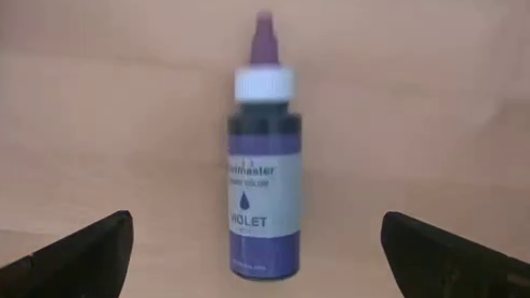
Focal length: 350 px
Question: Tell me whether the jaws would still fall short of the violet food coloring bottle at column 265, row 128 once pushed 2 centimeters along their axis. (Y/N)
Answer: Y

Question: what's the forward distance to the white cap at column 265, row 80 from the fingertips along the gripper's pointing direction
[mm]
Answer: Around 54 millimeters

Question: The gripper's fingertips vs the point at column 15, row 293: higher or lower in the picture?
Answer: Higher

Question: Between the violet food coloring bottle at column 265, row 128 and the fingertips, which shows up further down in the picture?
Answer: The fingertips

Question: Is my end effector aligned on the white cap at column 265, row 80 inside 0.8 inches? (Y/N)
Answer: N

